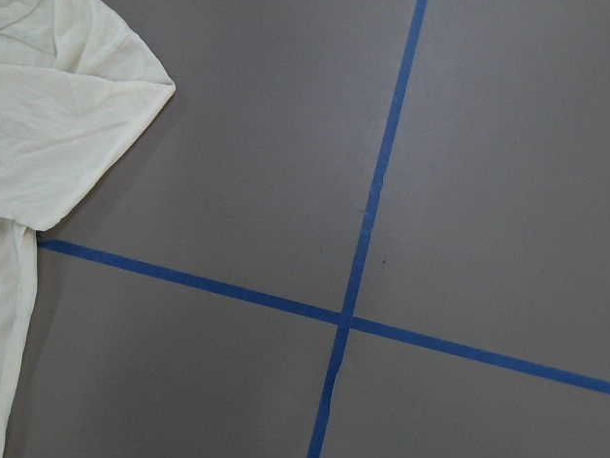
[request] So is the spot at pixel 157,249 further from the camera than 20 cm, would you say? Return JSON.
[reply] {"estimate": true}
[request] So is the spot at pixel 395,403 further from the camera than 20 cm, would you say? Return JSON.
[reply] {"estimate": true}
[request] So is the spot at pixel 495,170 further from the camera than 21 cm, would you say? Return JSON.
[reply] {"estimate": true}
[request] So is the spot at pixel 207,22 further from the camera than 68 cm, would you say? Return JSON.
[reply] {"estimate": false}
[request] So is the spot at pixel 578,210 further from the camera than 57 cm, would you say? Return JSON.
[reply] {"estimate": false}
[request] So is the spot at pixel 572,443 further from the camera than 80 cm, would you say? Return JSON.
[reply] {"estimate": false}
